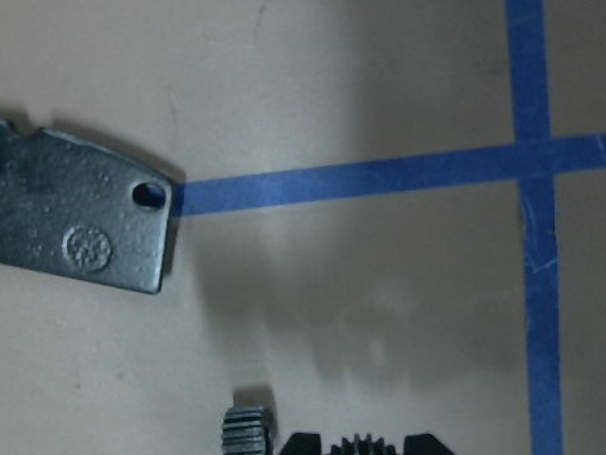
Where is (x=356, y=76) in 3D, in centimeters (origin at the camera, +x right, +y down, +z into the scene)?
(1.5, -4.2, 17.2)

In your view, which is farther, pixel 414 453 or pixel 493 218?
pixel 493 218

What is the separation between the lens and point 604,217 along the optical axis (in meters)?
0.17

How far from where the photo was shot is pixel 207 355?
0.632 ft

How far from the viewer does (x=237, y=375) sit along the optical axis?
0.634ft

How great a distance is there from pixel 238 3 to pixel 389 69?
45 mm

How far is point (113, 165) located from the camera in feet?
0.56

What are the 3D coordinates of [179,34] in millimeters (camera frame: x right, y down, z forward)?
(-34, -54, 172)

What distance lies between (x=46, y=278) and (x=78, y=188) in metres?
0.04

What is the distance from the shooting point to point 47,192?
0.17m

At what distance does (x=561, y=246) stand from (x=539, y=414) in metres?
0.06

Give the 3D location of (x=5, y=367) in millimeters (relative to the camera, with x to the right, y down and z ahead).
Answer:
(-96, 45, 198)

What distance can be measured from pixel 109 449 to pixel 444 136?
14.7 centimetres

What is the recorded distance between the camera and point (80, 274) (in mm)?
178

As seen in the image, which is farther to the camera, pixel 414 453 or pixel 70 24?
pixel 70 24

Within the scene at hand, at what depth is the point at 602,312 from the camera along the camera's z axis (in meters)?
0.18

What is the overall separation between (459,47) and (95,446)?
169 mm

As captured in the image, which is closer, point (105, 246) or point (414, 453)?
point (414, 453)

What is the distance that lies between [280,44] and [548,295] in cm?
10.7

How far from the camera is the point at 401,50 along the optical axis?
6.67 inches

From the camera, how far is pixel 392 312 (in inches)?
7.30
